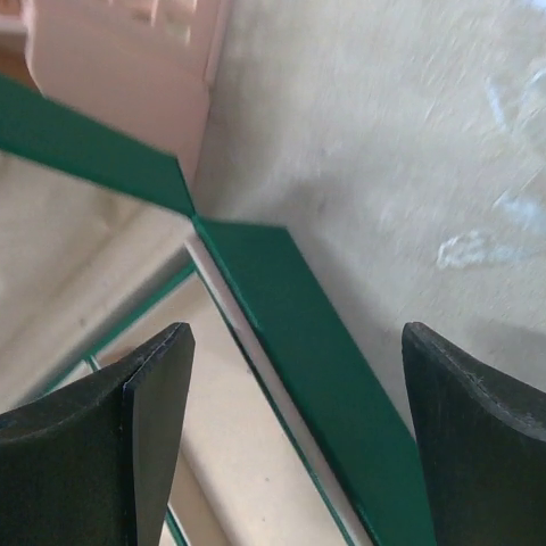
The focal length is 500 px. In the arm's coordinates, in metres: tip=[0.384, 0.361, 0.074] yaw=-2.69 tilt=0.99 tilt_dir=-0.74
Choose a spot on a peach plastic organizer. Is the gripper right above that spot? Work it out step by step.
Peach plastic organizer: at (116, 57)
Spot straight below the gripper: (366, 318)
Gap right in the image ≈ -0.071 m
Gap up in the image ≈ 0.096 m
Image right, in the arm's axes = (cos(yaw), sin(yaw)) = (cos(-2.69), sin(-2.69)) = (-0.900, -0.436)
Image up, in the arm's axes = (-sin(yaw), cos(yaw)) = (0.436, -0.900)
Move = gap right × image right + gap up × image up = -0.071 × (-0.900, -0.436) + 0.096 × (0.436, -0.900) = (0.106, -0.055) m
Target = tip + move = (0.384, 0.361) + (0.106, -0.055) = (0.490, 0.306) m
Length of the move = √(0.106² + (-0.055)²) = 0.119 m
Lined up (within 0.02 m)? 0.119 ≥ 0.02, so no
